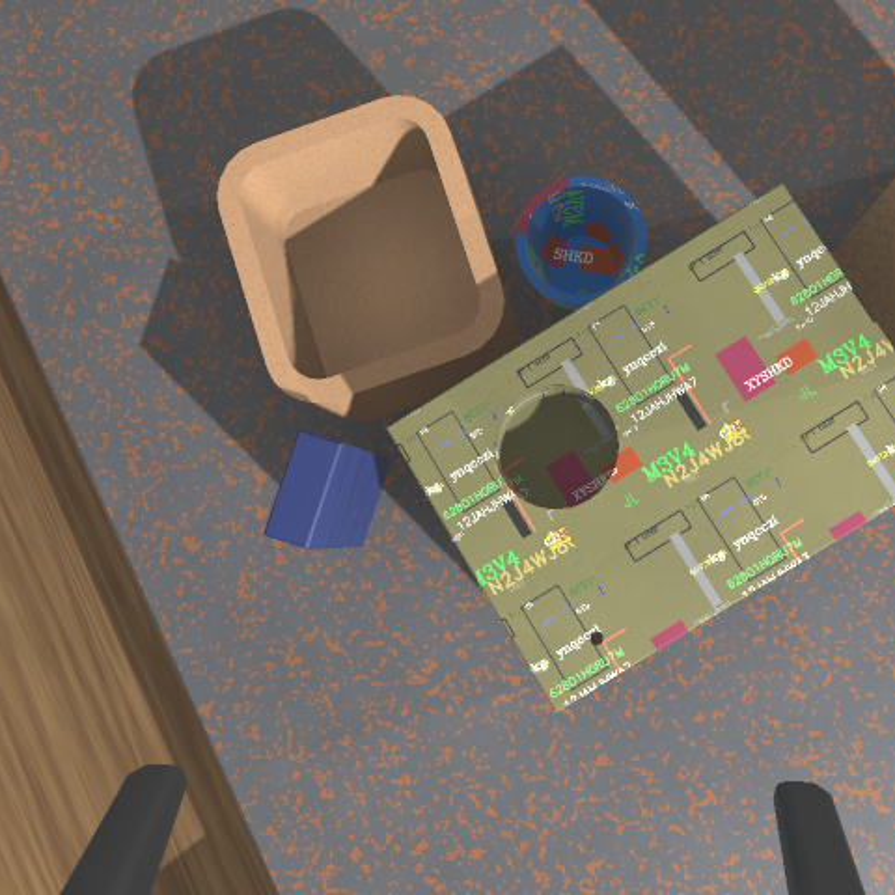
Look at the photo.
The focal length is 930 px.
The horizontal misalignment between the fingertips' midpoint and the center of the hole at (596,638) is 0.014 meters.
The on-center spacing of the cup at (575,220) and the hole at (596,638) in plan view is 0.133 meters.
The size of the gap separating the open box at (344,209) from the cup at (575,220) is 0.008 meters.
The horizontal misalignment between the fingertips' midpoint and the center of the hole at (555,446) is 0.054 meters.
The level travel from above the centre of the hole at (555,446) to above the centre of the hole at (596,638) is 0.059 meters.
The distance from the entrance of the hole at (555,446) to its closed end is 0.023 meters.
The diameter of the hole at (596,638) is 0.004 meters.
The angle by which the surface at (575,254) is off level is 0 degrees.
